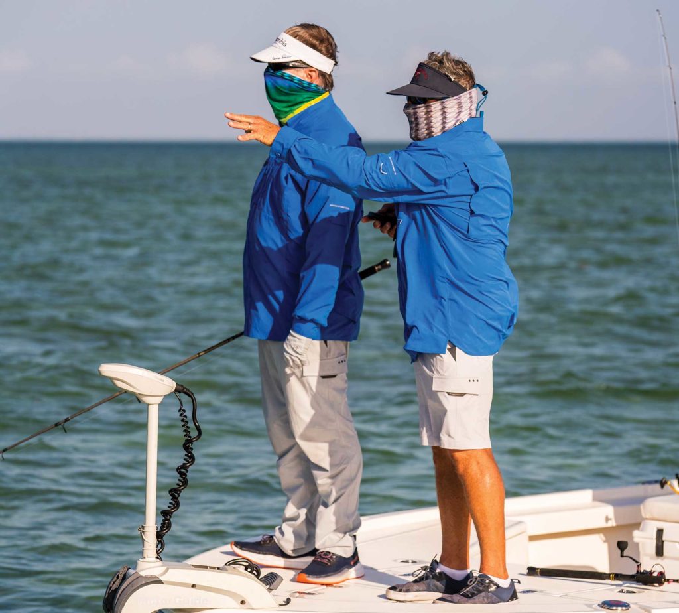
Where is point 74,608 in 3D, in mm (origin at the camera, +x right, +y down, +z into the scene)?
(-1432, 1629, 11930)

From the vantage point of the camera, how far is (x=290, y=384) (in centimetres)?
828

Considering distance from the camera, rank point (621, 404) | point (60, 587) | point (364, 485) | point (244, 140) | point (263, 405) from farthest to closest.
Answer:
1. point (621, 404)
2. point (364, 485)
3. point (60, 587)
4. point (263, 405)
5. point (244, 140)

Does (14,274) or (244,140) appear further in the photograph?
(14,274)

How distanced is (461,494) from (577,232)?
54.0m

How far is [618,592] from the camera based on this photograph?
823 centimetres

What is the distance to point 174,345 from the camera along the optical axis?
88.4 ft

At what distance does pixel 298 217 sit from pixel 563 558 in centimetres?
312

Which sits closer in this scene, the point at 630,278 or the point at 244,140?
the point at 244,140

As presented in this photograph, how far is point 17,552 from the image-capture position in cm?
1325

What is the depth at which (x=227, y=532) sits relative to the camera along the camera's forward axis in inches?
553

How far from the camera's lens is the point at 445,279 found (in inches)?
291

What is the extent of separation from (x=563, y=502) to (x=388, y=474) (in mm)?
5697

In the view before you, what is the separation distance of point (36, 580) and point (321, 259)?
16.3ft

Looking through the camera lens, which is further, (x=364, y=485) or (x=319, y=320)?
(x=364, y=485)

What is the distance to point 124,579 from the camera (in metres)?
7.49

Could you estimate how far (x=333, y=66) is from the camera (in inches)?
334

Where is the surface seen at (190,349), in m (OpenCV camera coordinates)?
(-1.81, 0.53, 26.78)

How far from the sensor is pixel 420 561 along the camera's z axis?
9164mm

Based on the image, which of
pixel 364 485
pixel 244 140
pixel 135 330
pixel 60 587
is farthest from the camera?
pixel 135 330

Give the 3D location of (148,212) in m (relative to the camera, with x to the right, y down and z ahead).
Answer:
(-6.41, -3.16, 74.25)

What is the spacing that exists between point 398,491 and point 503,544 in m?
8.31

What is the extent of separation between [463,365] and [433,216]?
51cm
